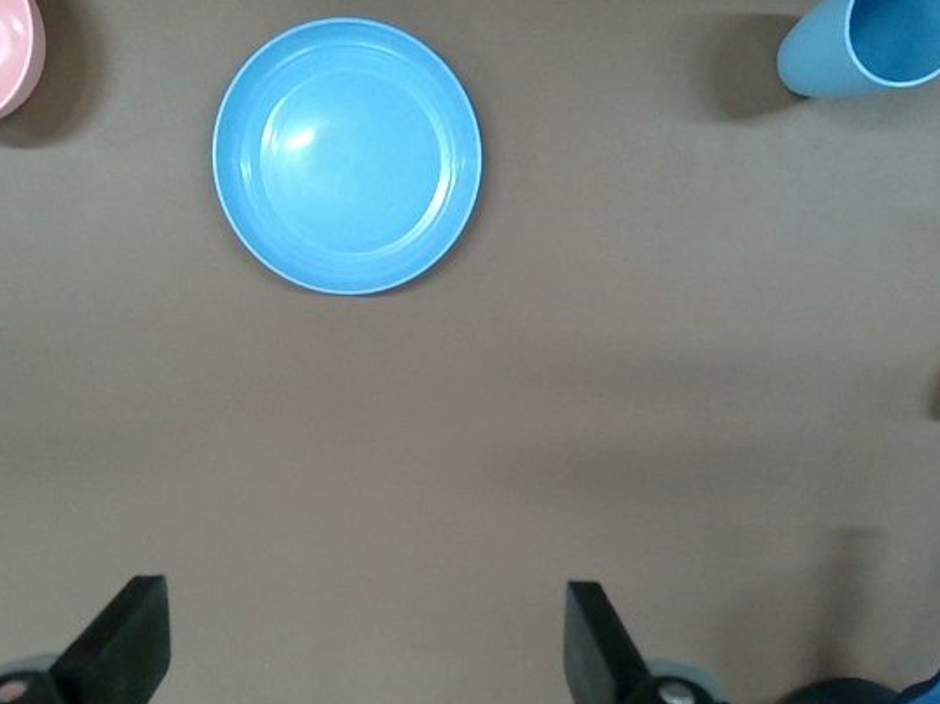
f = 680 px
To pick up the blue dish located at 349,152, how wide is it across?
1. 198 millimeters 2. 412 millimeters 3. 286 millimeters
1.
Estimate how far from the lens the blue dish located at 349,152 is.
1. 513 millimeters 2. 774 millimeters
1.
